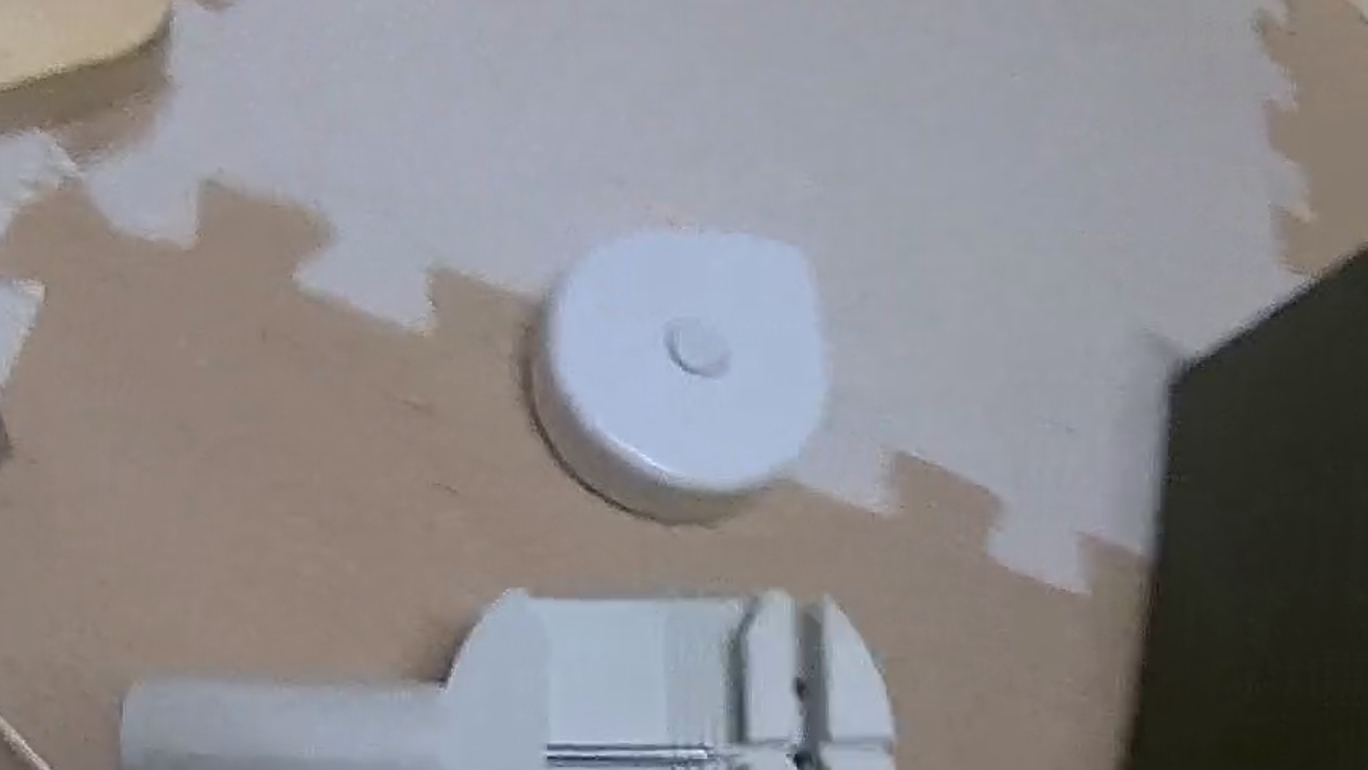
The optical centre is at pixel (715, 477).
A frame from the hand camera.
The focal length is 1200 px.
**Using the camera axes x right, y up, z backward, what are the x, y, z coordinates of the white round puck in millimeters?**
[-3, 29, -203]

